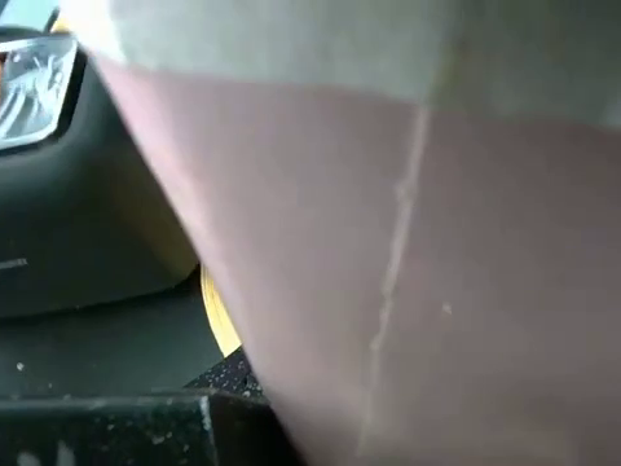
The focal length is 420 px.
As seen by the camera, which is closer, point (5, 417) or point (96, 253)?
point (5, 417)

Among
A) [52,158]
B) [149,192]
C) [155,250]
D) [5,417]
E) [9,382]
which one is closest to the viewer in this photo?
[5,417]

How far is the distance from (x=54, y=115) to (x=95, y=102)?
2.3cm

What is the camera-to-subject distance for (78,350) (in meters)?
0.374

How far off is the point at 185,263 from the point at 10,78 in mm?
172

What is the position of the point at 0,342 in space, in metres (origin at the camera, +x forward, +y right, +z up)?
(0.389, -0.274, -0.097)

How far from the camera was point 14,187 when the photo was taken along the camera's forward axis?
0.248 metres

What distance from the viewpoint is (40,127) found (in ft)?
0.816

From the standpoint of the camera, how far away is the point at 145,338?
1.215 feet

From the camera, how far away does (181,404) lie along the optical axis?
0.036m

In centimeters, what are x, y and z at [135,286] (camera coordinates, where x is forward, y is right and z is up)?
(35.8, -14.5, -4.5)

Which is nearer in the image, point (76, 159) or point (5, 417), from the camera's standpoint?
point (5, 417)

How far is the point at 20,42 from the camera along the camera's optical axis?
0.294m

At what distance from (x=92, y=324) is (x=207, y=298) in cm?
10.4

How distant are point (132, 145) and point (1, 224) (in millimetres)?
89

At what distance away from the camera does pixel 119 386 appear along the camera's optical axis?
35.3cm

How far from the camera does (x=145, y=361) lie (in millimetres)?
360
